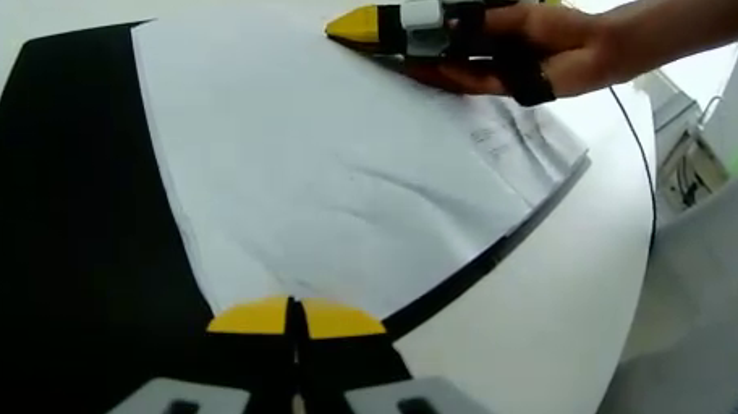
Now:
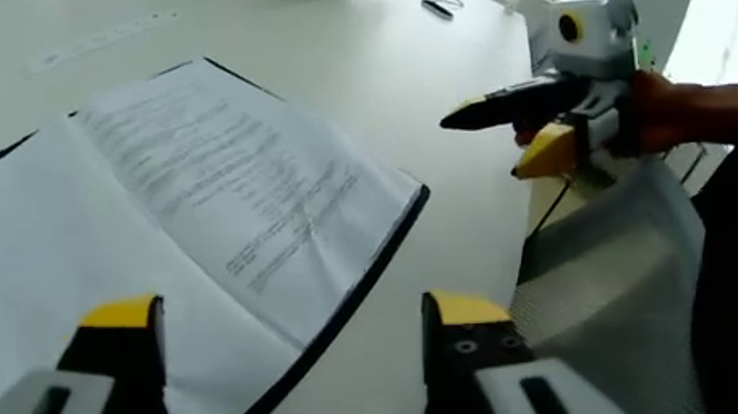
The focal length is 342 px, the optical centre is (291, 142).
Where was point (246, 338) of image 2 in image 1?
[481, 192]
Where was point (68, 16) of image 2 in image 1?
out of view
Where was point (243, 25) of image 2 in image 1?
hidden
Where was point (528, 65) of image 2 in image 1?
[649, 128]
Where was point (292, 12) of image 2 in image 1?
hidden
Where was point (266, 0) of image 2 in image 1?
hidden
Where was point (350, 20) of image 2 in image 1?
hidden
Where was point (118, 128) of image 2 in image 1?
hidden
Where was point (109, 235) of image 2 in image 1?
[355, 89]
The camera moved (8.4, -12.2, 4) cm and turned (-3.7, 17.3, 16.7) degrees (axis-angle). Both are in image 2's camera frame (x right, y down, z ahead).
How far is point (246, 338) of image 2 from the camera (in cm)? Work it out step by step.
In image 1: (481, 192)
Lens distortion: too large to triangulate
Depth ~ 17.3 cm
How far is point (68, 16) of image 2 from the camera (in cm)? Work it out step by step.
In image 1: out of view, so can't triangulate
Depth ~ 50.2 cm
